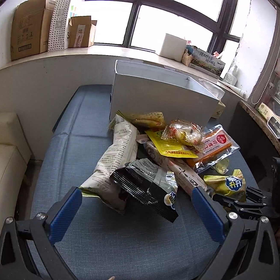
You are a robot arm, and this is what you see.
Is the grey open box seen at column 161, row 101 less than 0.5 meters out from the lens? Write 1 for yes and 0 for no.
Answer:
1
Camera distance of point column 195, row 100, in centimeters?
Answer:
It's roughly 30.8 centimeters from the lens.
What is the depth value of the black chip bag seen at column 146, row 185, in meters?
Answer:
Maybe 0.161 meters.
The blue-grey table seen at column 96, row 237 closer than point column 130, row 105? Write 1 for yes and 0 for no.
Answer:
1
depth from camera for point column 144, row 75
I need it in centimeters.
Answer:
The depth is 43.6 centimeters.
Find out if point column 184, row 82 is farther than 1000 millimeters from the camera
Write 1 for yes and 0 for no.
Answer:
0
